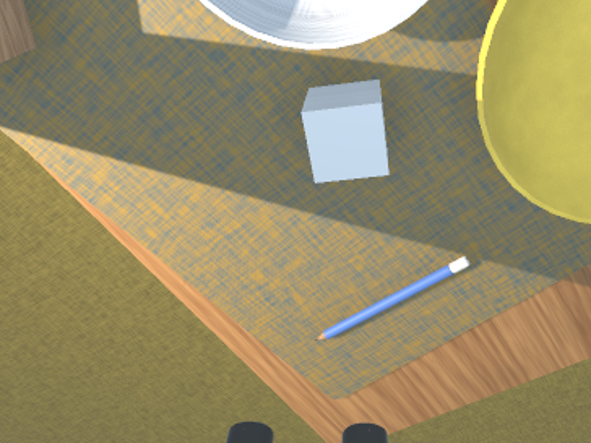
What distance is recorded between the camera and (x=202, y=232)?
0.398m

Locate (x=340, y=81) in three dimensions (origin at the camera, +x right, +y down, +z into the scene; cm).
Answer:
(2.9, -8.8, 32.4)

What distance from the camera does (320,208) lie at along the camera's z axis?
375 mm

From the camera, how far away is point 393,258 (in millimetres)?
390

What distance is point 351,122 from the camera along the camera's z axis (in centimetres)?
29.0

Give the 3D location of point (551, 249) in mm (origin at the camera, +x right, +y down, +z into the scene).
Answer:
(192, 21, 369)

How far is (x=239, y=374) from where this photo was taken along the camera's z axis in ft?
5.561

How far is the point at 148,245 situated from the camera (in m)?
0.411

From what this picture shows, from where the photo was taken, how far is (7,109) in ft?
1.195

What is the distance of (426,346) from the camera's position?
0.434m
